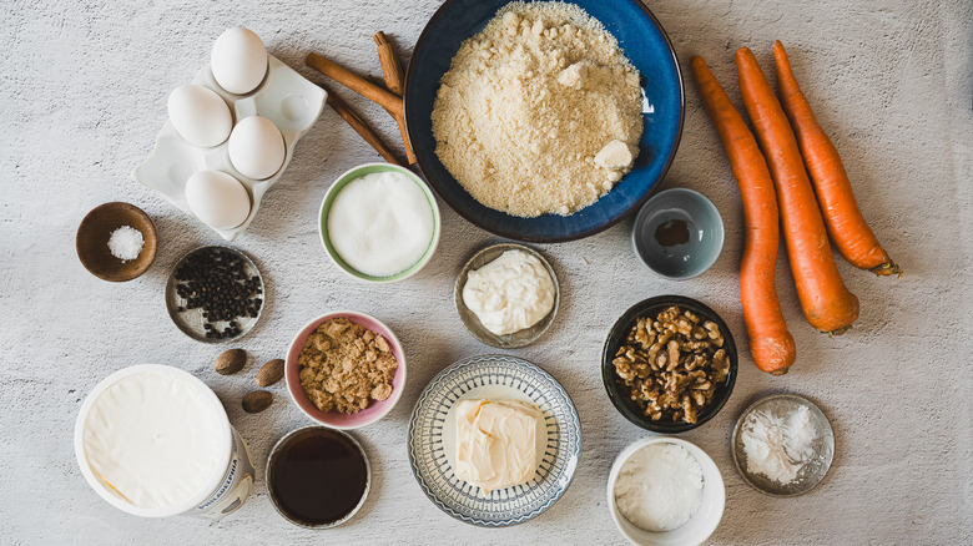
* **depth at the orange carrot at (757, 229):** 563 millimetres.
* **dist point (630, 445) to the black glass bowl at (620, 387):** 51 millimetres.
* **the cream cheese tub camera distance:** 517 millimetres.
